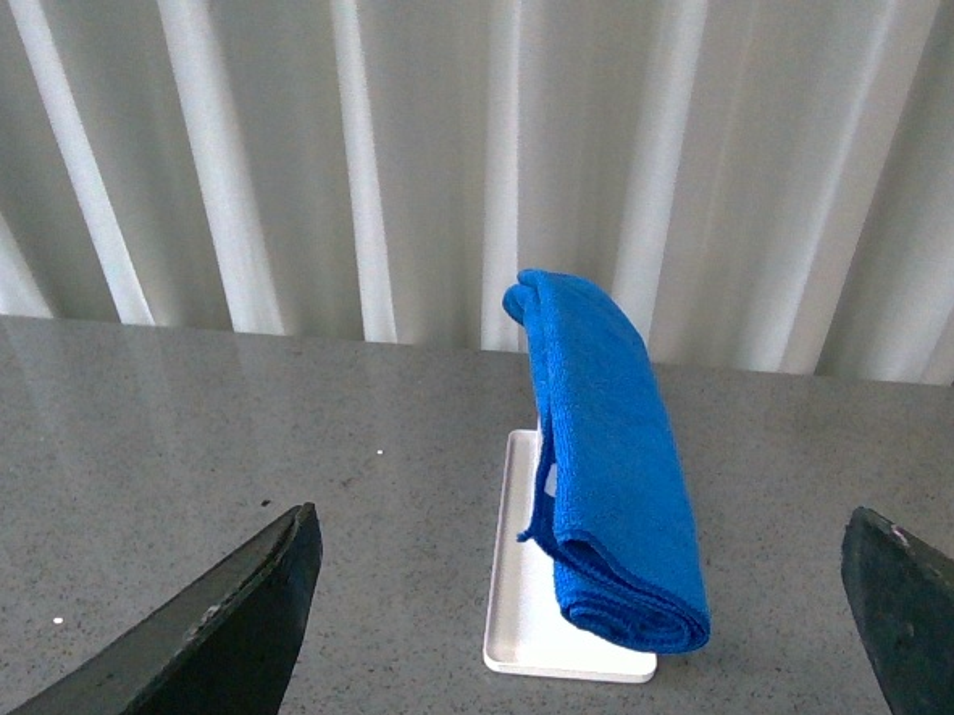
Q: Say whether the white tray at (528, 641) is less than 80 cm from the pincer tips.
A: Yes.
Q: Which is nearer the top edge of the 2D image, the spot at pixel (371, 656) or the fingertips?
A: The fingertips.
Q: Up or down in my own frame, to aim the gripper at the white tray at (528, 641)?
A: Down.
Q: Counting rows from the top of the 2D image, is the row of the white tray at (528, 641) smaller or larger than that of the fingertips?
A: Larger.
